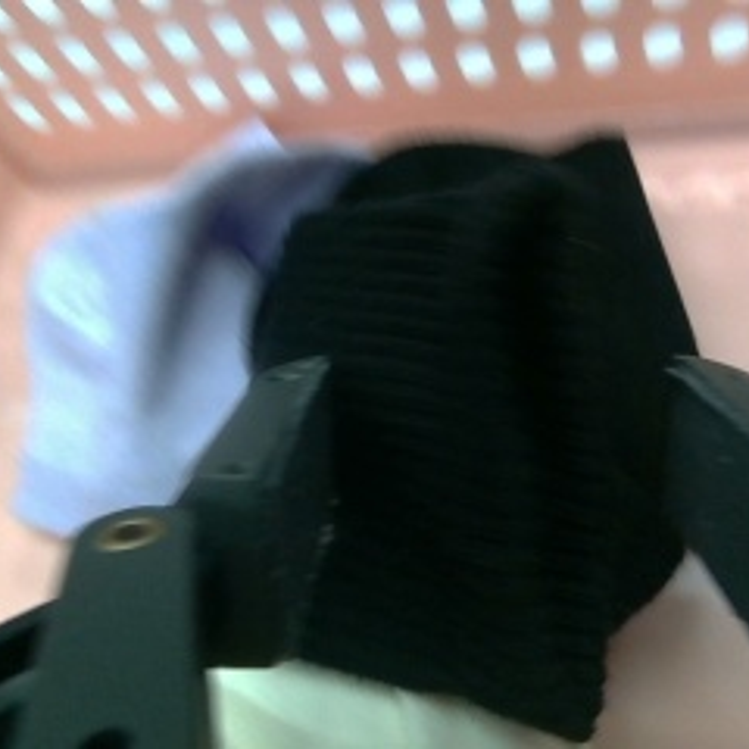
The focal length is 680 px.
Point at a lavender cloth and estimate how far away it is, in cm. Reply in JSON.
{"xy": [151, 273], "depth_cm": 13.4}
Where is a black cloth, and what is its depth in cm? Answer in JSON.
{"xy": [475, 285], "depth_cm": 8.9}
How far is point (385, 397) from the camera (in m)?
0.093
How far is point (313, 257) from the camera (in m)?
0.103
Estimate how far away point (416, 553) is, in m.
0.095
